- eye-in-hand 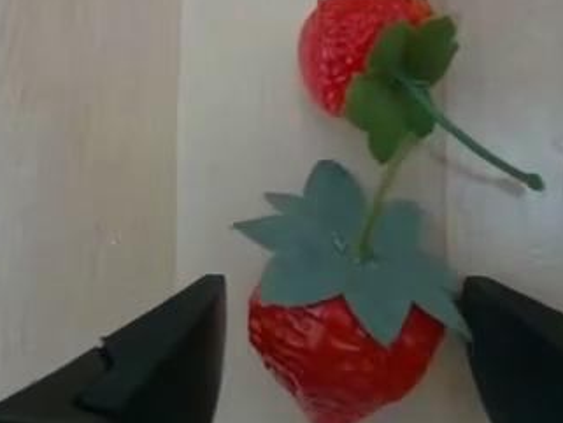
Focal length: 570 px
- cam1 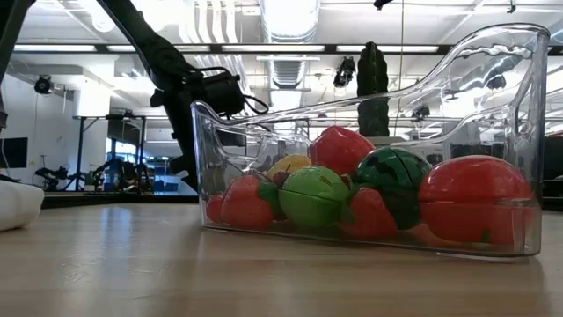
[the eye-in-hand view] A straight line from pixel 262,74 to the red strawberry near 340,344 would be 60 mm long.
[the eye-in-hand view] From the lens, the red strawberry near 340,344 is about 86 mm away.
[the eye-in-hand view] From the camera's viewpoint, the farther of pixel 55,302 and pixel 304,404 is pixel 55,302.
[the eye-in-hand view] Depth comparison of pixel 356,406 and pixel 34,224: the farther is pixel 34,224.
